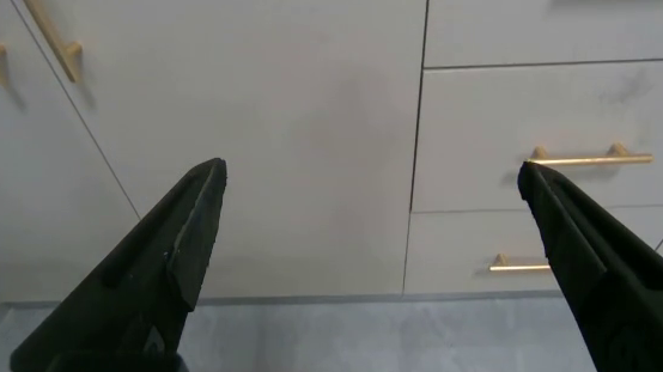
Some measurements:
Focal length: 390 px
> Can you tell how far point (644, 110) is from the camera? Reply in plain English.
0.436 m from the camera.
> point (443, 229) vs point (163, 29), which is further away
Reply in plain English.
I'd go with point (443, 229).
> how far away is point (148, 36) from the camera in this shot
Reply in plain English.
About 0.388 m from the camera.
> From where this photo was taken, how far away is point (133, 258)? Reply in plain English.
Roughly 0.089 m.
